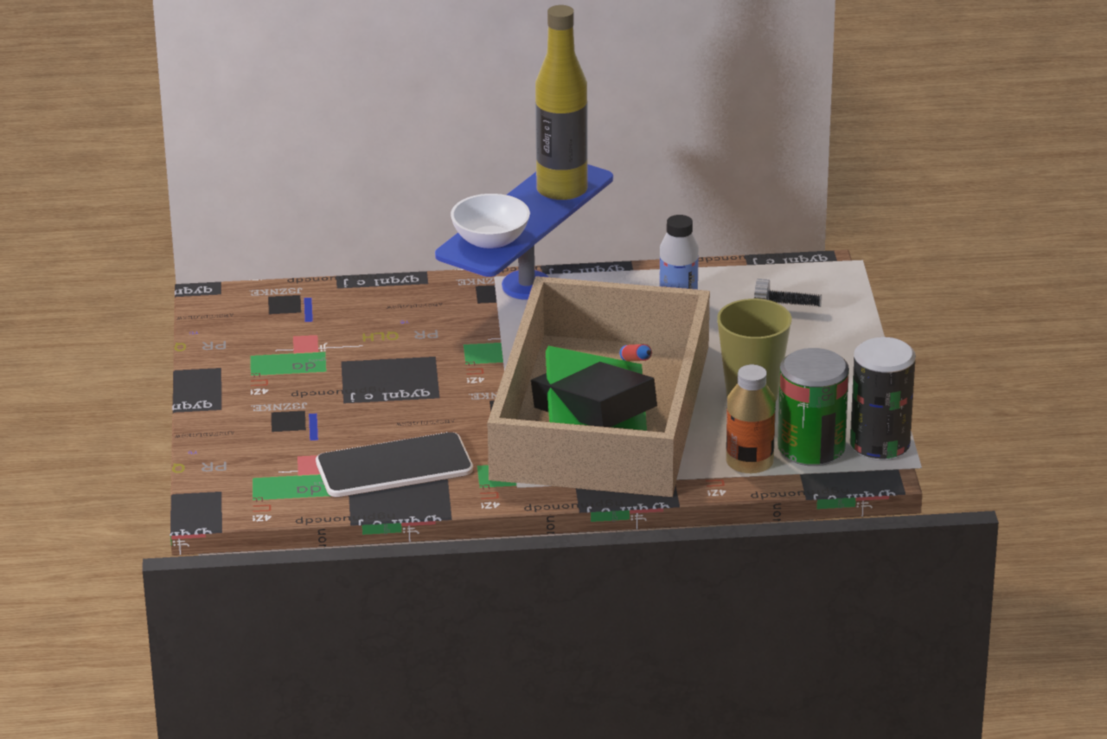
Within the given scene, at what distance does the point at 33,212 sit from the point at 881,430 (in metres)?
2.14

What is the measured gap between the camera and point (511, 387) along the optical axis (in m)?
3.68

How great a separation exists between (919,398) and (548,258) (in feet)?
2.84

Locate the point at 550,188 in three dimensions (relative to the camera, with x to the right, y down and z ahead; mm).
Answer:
(-4, -211, 3937)

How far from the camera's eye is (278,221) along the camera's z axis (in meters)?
4.22

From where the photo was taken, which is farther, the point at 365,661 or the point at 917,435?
the point at 917,435

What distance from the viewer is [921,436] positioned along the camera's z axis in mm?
4849

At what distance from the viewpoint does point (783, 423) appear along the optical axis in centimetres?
365.3

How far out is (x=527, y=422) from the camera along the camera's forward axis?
141.98 inches

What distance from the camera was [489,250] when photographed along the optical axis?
3.85m

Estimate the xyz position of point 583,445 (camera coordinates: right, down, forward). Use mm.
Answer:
(32, 81, 3602)

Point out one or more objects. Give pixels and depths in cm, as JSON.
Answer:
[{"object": "bottle", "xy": [679, 254], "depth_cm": 387.9}, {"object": "cup", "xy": [753, 339], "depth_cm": 369.3}]

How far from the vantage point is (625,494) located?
362.5cm

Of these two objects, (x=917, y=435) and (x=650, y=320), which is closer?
(x=650, y=320)

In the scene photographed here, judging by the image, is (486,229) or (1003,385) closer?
(486,229)

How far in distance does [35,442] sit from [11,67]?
3.776ft

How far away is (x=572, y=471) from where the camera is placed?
3.62 m

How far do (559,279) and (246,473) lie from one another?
442mm
